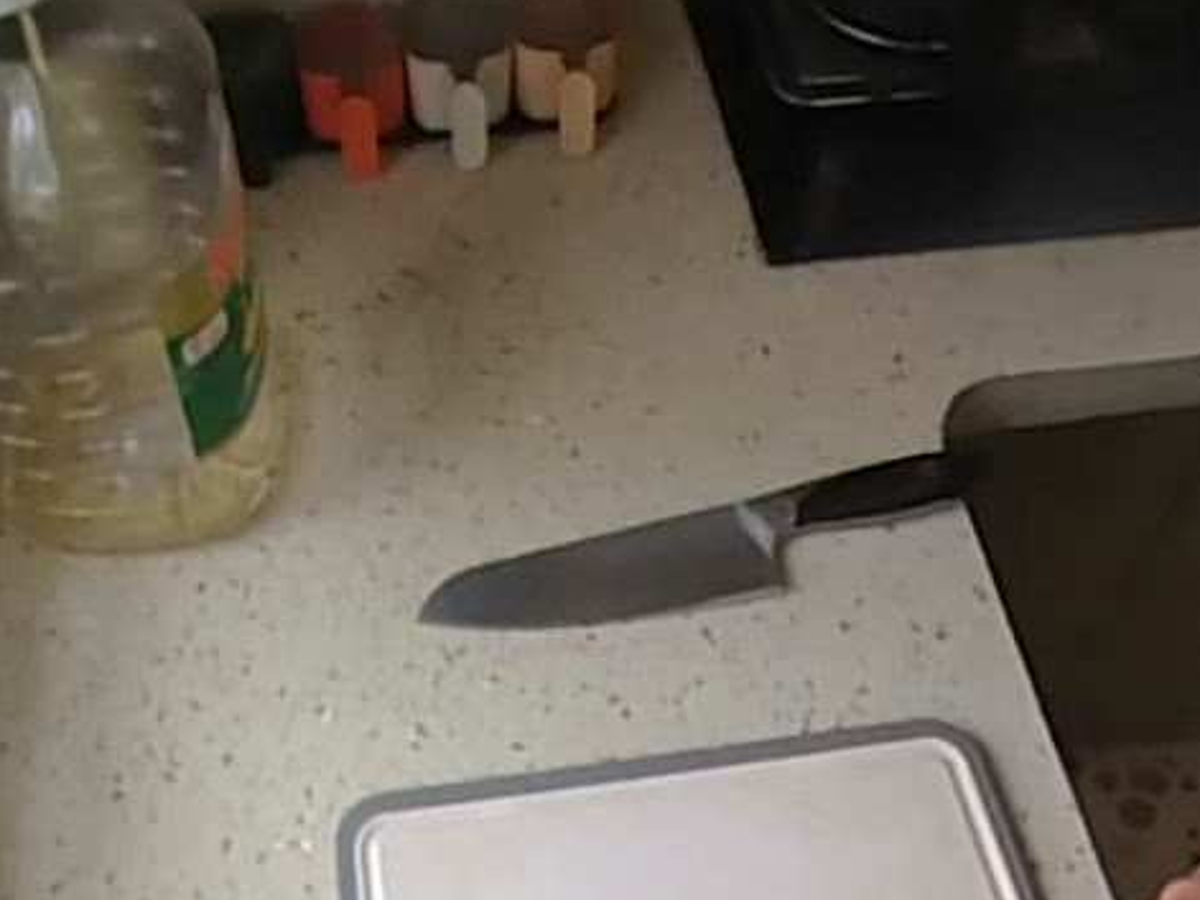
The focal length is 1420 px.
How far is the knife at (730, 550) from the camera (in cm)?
70.5
